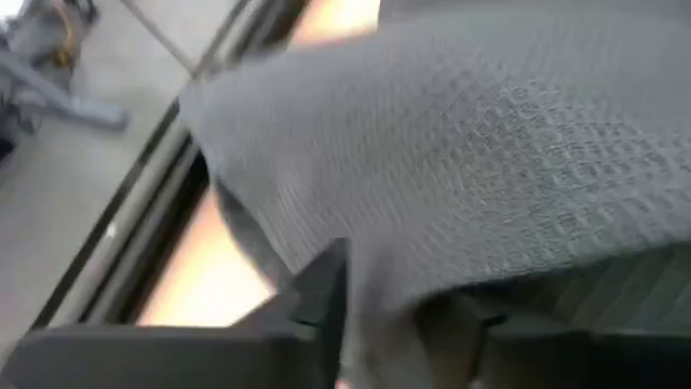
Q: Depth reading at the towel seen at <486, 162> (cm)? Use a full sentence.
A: The towel seen at <486, 162> lies at roughly 8.8 cm from the camera.
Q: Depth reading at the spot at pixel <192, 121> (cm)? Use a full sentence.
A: The spot at pixel <192, 121> lies at roughly 14.4 cm from the camera.
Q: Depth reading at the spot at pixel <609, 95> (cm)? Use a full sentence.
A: The spot at pixel <609, 95> lies at roughly 8.2 cm from the camera.
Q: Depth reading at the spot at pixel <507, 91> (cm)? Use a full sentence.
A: The spot at pixel <507, 91> lies at roughly 8.8 cm from the camera.
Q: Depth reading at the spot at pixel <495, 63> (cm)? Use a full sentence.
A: The spot at pixel <495, 63> lies at roughly 9.2 cm from the camera.
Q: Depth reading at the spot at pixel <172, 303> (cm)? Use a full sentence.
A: The spot at pixel <172, 303> lies at roughly 16.0 cm from the camera.
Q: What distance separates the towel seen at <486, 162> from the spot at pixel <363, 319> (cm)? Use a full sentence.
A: The straight-line distance between the towel seen at <486, 162> and the spot at pixel <363, 319> is 5.5 cm.
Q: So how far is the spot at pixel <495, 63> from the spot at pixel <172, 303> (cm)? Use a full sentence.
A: The estimated distance from the spot at pixel <172, 303> to the spot at pixel <495, 63> is 16.2 cm.
